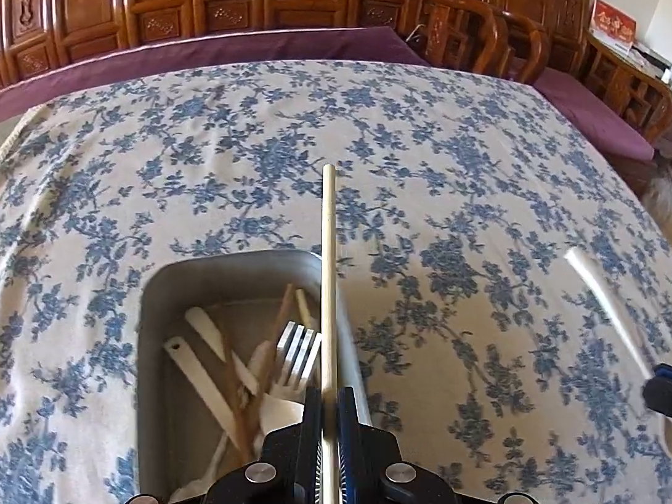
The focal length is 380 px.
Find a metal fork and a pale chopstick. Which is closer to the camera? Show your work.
Metal fork: pixel (298, 348), depth: about 23.1 cm
Pale chopstick: pixel (329, 223), depth: about 15.3 cm
Comparison: 15.3 < 23.1
Closer to the camera: pale chopstick
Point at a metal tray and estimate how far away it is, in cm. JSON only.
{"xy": [239, 289], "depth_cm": 26.4}
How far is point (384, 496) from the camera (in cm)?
7.5
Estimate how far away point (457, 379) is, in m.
0.261
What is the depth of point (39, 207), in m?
0.311
